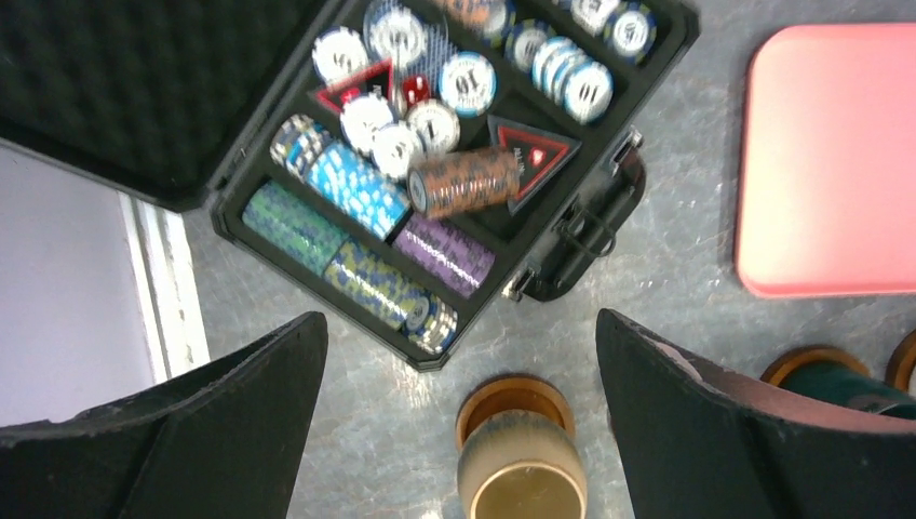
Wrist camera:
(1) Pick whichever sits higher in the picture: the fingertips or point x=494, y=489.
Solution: the fingertips
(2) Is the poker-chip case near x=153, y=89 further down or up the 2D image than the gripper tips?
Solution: up
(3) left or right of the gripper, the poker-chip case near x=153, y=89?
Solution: left
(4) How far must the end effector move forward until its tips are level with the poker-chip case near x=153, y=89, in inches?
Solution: 7.5 inches
